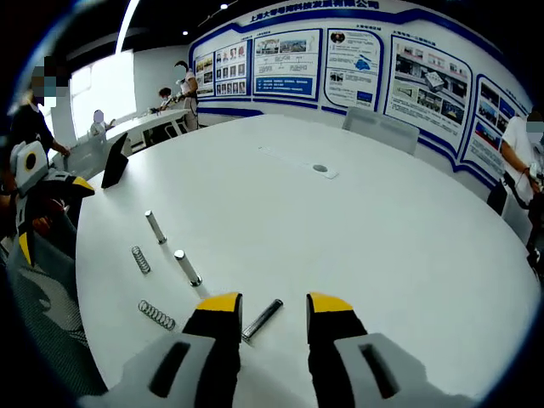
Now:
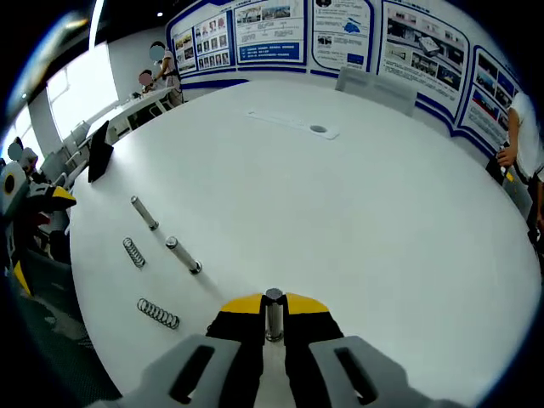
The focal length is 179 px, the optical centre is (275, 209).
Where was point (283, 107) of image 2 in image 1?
[291, 144]
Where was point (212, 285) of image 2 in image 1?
[210, 297]
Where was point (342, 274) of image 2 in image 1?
hidden
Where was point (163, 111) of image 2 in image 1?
[178, 133]
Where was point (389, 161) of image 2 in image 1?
[384, 201]
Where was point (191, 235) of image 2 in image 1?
[196, 252]
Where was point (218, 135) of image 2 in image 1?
[229, 166]
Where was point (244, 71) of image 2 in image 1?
[258, 102]
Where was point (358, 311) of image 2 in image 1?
hidden
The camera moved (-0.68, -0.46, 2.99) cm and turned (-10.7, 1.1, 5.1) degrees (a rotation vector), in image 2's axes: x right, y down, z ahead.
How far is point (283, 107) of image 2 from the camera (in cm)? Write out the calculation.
Match in image 1: (291, 144)
Lens distortion: too large to triangulate
Depth ≈ 50.3 cm
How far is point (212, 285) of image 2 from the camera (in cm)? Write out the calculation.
Match in image 1: (210, 297)
Lens distortion: too large to triangulate
Depth ≈ 16.5 cm
